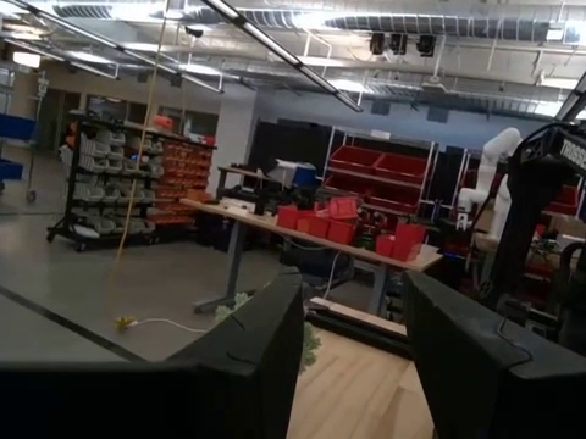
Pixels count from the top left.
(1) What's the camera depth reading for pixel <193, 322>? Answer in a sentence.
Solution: Pixel <193, 322> is at a depth of 9ft.
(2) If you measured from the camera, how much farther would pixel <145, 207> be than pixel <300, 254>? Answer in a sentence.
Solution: Pixel <145, 207> is farther from the camera than pixel <300, 254> by 4ft.
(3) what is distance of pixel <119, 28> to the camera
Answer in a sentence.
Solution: Pixel <119, 28> appears at a camera distance of 16ft.
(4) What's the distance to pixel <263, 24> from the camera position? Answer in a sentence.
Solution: The distance between the lens and pixel <263, 24> is 13ft.
